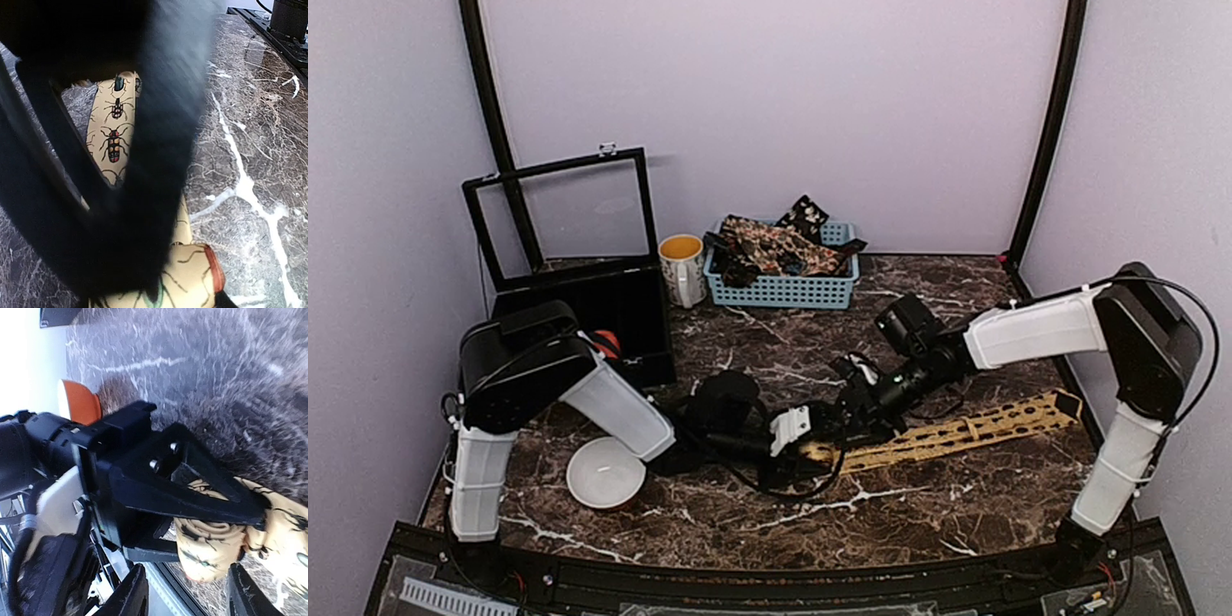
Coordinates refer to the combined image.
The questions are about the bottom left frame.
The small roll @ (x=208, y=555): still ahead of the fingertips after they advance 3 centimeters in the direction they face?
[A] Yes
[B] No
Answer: [B]
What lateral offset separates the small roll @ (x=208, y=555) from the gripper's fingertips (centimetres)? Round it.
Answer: 1 centimeter right
